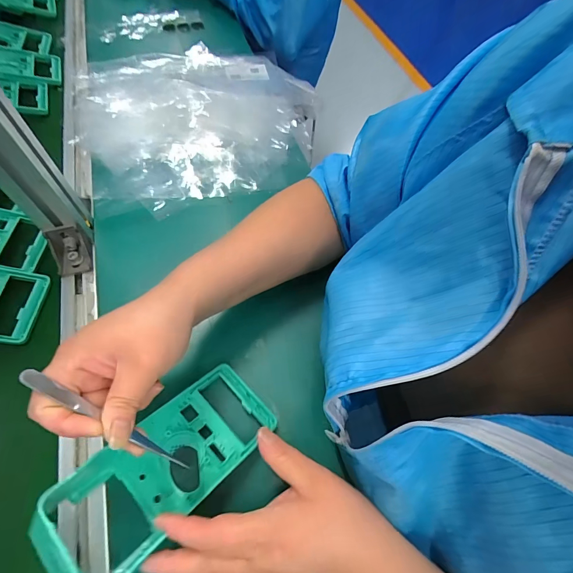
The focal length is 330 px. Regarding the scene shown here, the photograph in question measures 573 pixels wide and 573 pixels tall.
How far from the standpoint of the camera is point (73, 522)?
0.888ft

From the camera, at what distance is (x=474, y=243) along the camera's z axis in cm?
19.6

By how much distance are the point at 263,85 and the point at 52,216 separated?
0.383 metres

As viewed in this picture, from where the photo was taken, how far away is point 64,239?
38.3cm

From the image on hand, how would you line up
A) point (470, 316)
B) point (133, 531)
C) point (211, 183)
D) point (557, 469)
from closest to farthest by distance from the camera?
point (557, 469) → point (470, 316) → point (133, 531) → point (211, 183)

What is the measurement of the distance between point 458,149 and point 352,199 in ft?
0.348

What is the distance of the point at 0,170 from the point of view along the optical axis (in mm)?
303

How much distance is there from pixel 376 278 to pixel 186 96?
0.438 meters

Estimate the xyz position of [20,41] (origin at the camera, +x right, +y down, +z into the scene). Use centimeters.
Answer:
(-51.6, -47.5, 64.1)

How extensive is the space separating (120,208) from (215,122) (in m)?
0.187

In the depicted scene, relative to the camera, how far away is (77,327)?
1.174ft

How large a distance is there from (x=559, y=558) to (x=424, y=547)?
10.6 cm

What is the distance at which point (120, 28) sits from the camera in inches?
26.74

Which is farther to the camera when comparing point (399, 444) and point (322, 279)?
point (322, 279)

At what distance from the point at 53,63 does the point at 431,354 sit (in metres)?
0.789

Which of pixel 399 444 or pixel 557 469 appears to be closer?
pixel 557 469

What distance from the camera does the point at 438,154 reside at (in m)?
0.230

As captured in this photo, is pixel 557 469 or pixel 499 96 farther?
pixel 499 96

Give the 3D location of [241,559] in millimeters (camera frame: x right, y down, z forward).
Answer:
(-30, 181, 219)

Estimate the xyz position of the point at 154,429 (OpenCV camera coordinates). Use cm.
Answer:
(-11.5, 12.4, 28.8)

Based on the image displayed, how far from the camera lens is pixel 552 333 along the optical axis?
187 mm

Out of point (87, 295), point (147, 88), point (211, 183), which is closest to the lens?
point (87, 295)

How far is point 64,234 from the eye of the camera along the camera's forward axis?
14.99 inches
